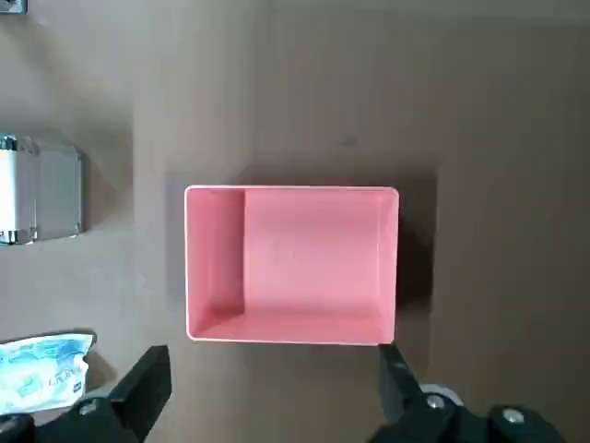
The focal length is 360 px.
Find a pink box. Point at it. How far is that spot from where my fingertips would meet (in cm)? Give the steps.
Where the fingertips would meet: pixel (276, 348), depth ≈ 15.6 cm
Pink box: pixel (292, 268), depth ≈ 56.3 cm
Forward = object depth - fingertip depth = 56.3 - 15.6 = 40.7 cm
Right of the fingertips ≈ 0.3 cm
Down from the fingertips ≈ 1.6 cm
Straight-line distance = sqrt(forward^2 + right^2 + down^2) = sqrt(40.7^2 + 0.3^2 + 1.6^2) = 40.7 cm
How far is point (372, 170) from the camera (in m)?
0.54
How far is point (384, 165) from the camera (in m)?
0.53
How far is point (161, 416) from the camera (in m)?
0.58
